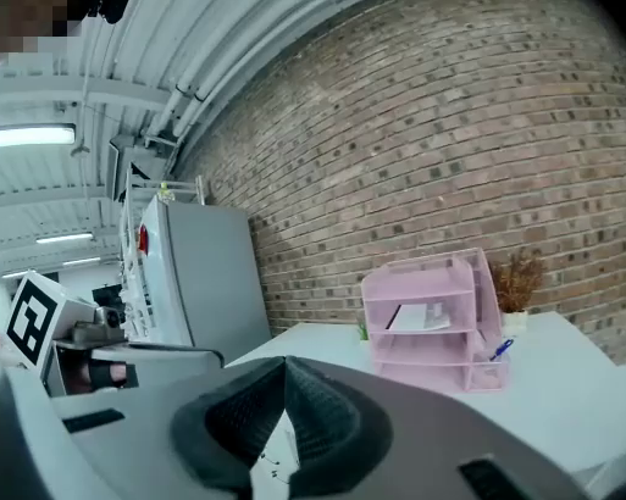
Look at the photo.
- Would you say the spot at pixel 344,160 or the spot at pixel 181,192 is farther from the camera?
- the spot at pixel 181,192
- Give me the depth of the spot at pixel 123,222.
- Around 1.204 meters.
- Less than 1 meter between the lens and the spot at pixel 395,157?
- yes
